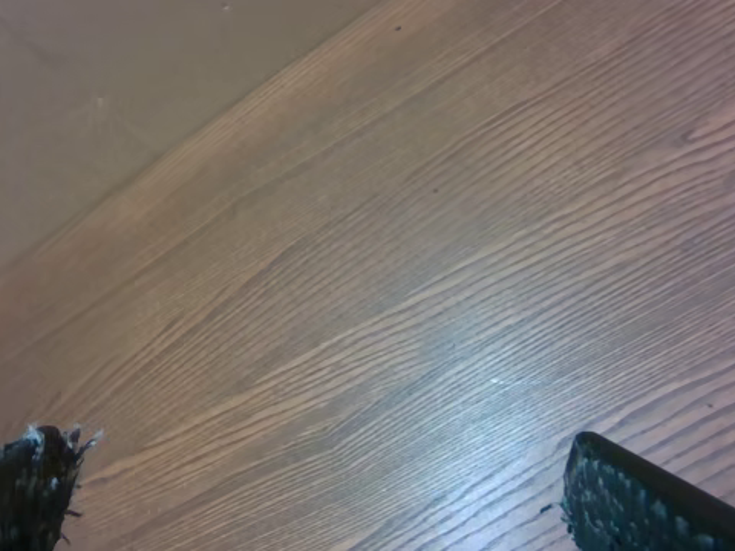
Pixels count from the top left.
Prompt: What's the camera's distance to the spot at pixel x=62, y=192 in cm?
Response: 65.2

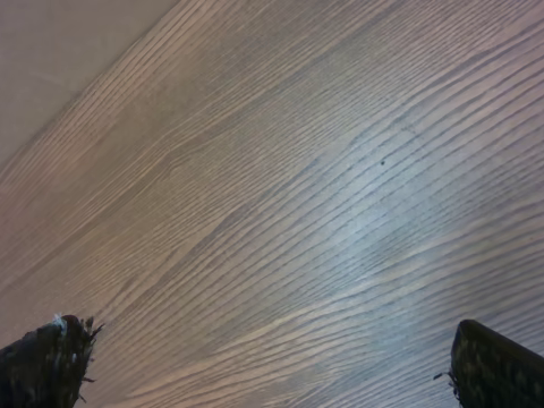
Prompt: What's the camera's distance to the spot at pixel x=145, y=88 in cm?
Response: 44.7

